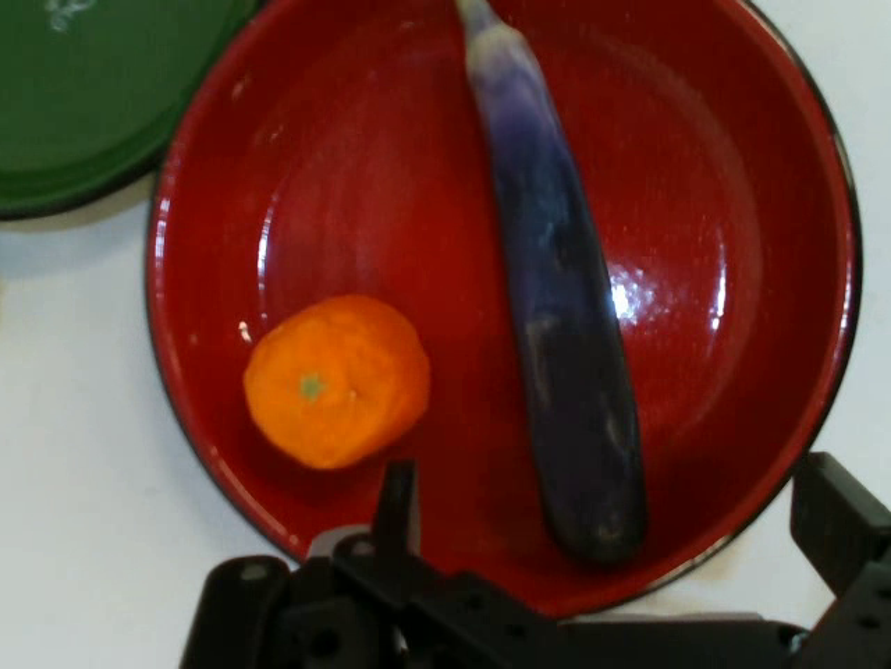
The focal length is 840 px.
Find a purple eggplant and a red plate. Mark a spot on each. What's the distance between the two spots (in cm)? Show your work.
Purple eggplant: at (579, 393), depth ≈ 28.2 cm
Red plate: at (326, 173), depth ≈ 33.2 cm
Difference across the image ≈ 12.4 cm
Depth difference = 33.2 − 28.2 = 5.0 cm
Total distance = √(difference across the image² + depth difference²) = √(12.4² + 5.0²) = 13.4 cm
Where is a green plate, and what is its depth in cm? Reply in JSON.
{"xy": [100, 75], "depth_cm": 34.6}
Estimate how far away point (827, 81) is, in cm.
30.8
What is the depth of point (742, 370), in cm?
30.5
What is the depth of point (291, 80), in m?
0.321
